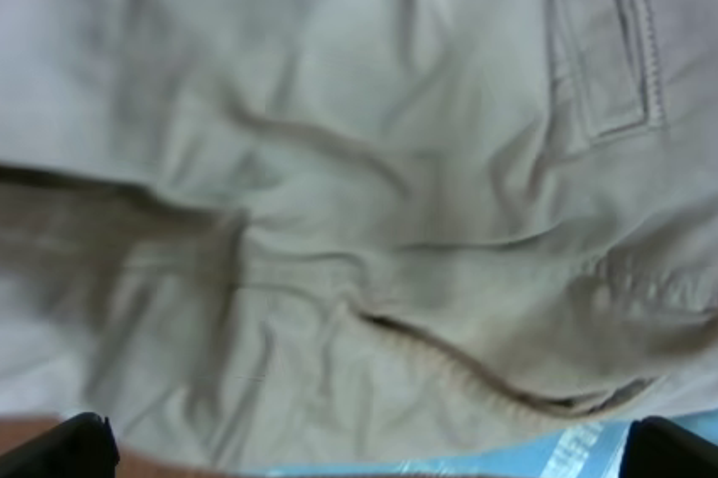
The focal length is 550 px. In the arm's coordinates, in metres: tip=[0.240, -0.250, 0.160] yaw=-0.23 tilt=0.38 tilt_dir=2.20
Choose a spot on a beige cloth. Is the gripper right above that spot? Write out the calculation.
Beige cloth: pixel (505, 161)
Where the gripper would land: (455, 289)
Offset right in the image ≈ 0.015 m
Offset up in the image ≈ 0.046 m
Image right, in the arm's axes = (cos(yaw), sin(yaw)) = (cos(-0.23), sin(-0.23)) = (0.974, -0.228)
Image up, in the arm's axes = (-sin(yaw), cos(yaw)) = (0.228, 0.974)
Move = offset right × image right + offset up × image up = 0.015 × (0.974, -0.228) + 0.046 × (0.228, 0.974) = (0.025, 0.041) m
Target = tip + move = (0.240, -0.250) + (0.025, 0.041) = (0.265, -0.209) m
Distance to move = √(0.025² + 0.041²) = 0.048 m
Lined up (within 0.02 m)? 0.048 ≥ 0.02, so no
